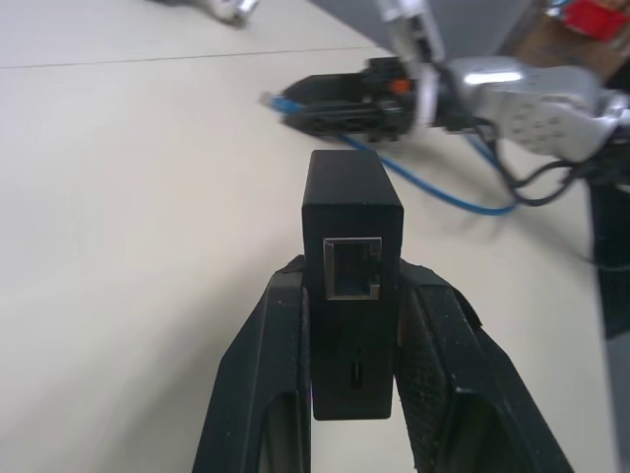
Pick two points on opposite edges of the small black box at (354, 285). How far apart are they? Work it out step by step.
Real size ≈ 1.8 cm
Opposite edges: (305, 285), (397, 285)
Size in the image = 397 − 305 = 92 px
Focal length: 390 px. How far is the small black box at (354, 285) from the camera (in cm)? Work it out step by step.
Depth = focal length × real size ÷ size in the image = 390 × 1.8 ÷ 92 = 7.6 cm
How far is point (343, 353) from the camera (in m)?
0.08
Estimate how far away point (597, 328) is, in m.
0.28
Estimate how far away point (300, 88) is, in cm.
31.0
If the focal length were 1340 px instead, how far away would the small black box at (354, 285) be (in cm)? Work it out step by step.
Depth = focal length × real size ÷ size in the image = 1340 × 1.8 ÷ 92 = 26.2 cm
